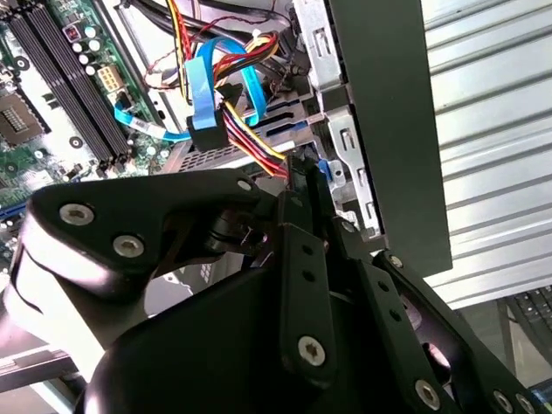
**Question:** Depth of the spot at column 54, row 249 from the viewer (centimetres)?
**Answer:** about 6.5 cm

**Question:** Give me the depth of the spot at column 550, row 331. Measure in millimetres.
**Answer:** about 634 mm

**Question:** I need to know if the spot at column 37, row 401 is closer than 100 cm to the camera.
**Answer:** yes

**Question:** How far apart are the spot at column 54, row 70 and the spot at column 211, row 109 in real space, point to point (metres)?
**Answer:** about 0.238 m

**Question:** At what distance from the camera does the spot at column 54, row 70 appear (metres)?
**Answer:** about 0.287 m

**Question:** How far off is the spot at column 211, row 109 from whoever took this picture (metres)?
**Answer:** about 0.131 m

